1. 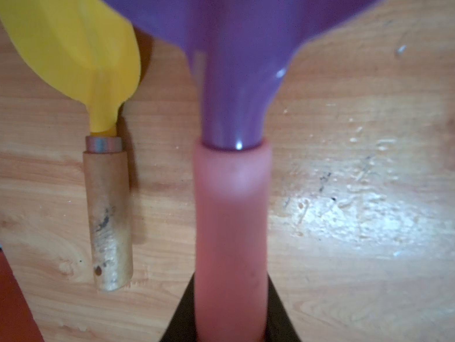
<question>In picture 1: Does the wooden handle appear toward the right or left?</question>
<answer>left</answer>
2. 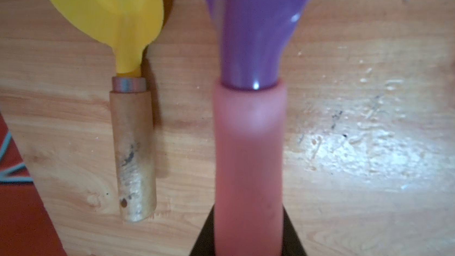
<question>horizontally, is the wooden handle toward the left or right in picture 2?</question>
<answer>left</answer>
